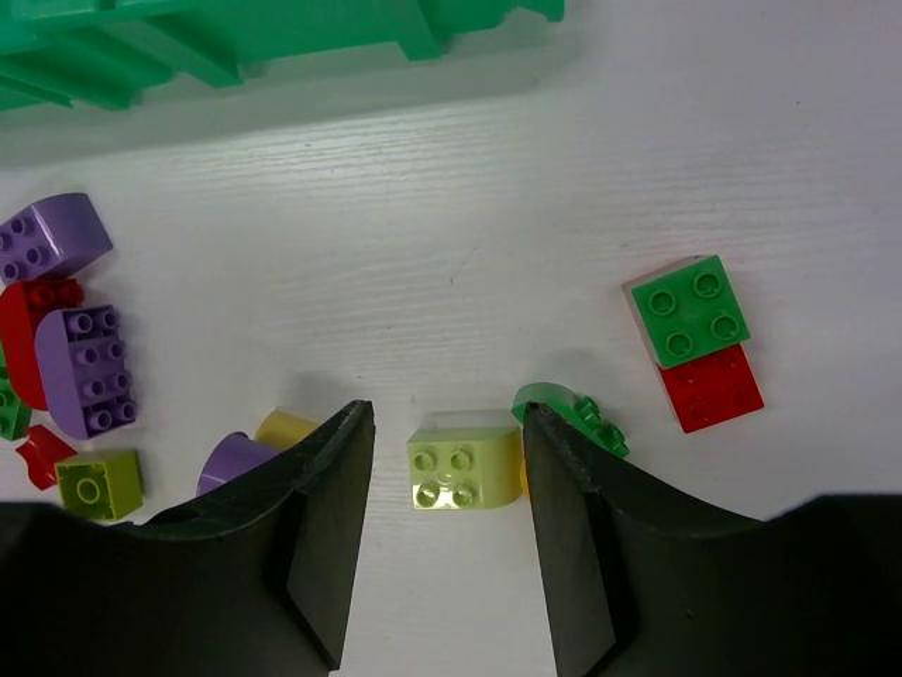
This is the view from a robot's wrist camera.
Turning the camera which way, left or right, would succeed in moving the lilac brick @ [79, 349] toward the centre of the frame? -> left
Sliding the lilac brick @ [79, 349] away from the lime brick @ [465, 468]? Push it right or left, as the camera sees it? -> left
